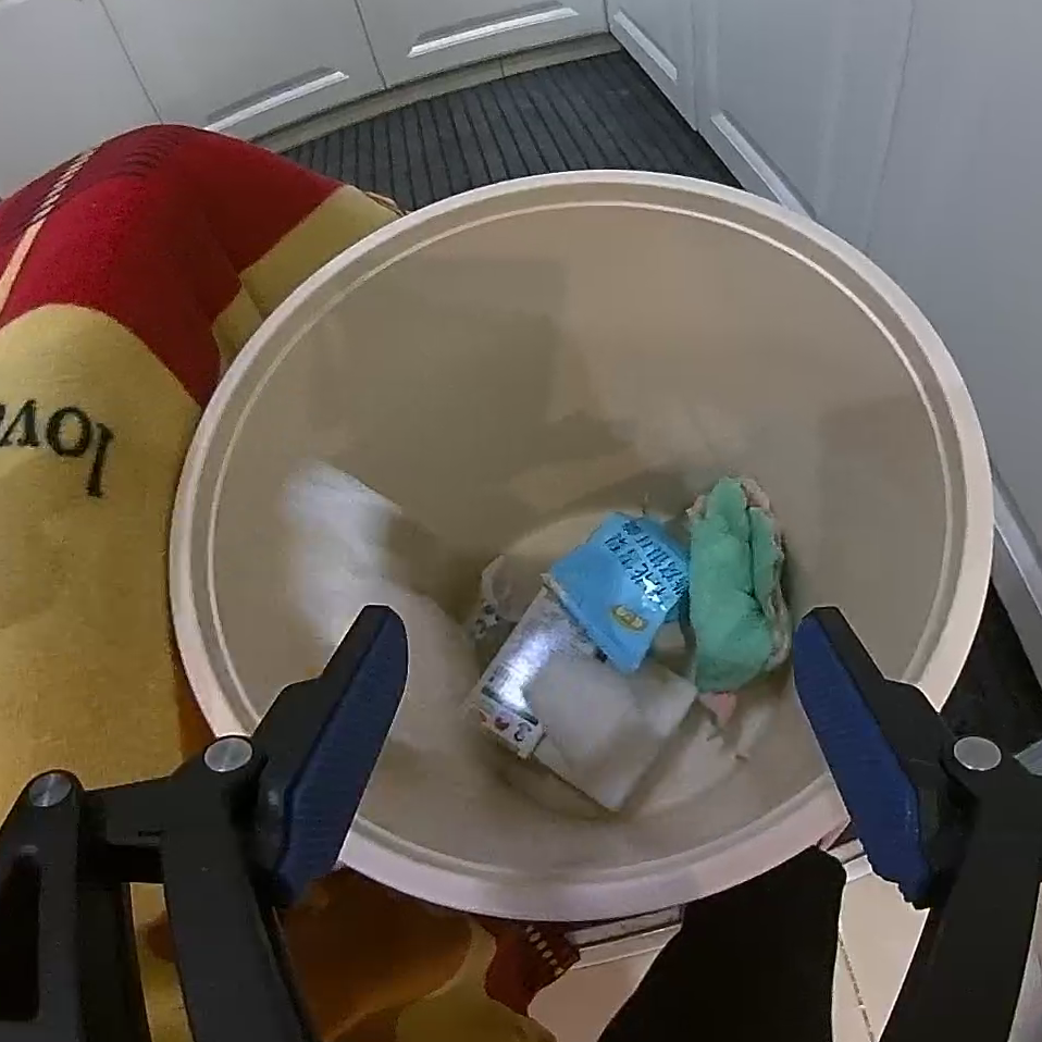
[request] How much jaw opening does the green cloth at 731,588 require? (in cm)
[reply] 5.3 centimetres.
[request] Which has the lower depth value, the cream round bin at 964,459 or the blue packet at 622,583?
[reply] The cream round bin.
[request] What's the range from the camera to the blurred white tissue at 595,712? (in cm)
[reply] 33.2 centimetres.
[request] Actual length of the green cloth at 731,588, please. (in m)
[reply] 0.118 metres.
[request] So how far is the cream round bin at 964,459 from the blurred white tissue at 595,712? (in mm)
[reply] 232 millimetres.
